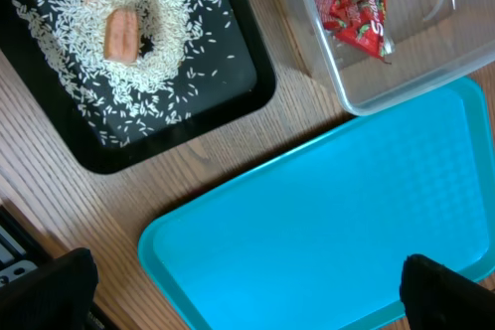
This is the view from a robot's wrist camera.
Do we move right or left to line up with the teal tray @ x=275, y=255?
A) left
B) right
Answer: B) right
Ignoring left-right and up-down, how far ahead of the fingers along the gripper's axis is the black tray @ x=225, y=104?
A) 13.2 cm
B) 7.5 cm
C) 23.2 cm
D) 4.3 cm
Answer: C) 23.2 cm
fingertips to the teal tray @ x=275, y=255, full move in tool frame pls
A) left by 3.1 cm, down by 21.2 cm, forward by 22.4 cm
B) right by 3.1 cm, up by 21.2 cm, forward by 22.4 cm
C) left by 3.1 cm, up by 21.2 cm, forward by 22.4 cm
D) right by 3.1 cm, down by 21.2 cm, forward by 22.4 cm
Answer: D) right by 3.1 cm, down by 21.2 cm, forward by 22.4 cm
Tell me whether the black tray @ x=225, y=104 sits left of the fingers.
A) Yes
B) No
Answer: A) Yes
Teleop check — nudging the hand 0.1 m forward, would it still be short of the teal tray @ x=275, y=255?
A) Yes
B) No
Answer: A) Yes
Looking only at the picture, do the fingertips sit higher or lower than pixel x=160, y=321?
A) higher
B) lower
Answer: A) higher
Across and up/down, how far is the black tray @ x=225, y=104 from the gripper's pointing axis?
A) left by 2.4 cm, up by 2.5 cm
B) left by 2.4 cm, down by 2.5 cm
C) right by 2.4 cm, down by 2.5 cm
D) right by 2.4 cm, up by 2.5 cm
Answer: B) left by 2.4 cm, down by 2.5 cm
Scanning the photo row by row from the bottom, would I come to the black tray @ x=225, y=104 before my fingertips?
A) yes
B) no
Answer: B) no
